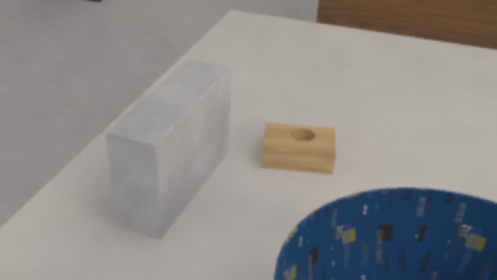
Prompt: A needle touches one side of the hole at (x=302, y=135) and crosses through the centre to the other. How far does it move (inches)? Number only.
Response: 1

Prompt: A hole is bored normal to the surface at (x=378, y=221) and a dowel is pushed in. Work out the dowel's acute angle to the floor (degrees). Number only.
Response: 5

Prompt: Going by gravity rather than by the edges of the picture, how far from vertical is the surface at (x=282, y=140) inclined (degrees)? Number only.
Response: 89

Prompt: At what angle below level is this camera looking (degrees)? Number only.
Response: 32

